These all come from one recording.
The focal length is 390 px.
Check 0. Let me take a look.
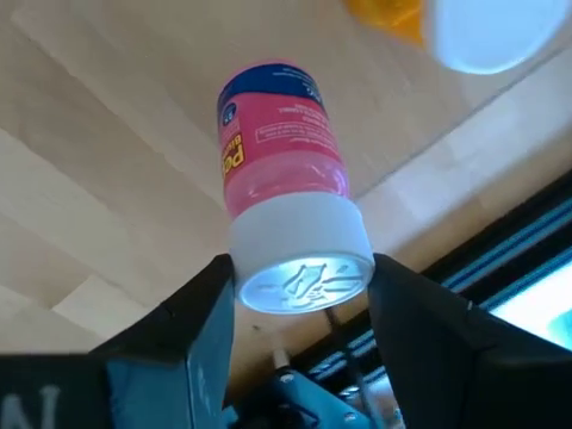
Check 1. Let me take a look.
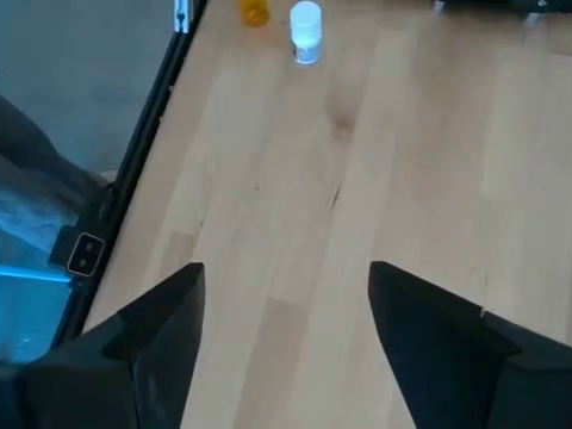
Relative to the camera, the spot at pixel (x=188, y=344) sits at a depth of 8.3 cm.
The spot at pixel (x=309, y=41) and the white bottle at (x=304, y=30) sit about 1.8 cm from each other.
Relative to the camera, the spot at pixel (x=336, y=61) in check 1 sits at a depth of 48.0 cm.
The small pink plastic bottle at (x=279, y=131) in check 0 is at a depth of 10.2 cm.
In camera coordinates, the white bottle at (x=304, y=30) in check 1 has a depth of 42.6 cm.
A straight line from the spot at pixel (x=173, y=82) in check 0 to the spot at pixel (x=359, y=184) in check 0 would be 12.2 cm long.
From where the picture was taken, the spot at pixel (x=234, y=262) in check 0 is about 9.5 cm away.
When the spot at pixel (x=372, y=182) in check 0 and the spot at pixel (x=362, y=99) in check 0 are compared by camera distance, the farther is the spot at pixel (x=372, y=182) in check 0.
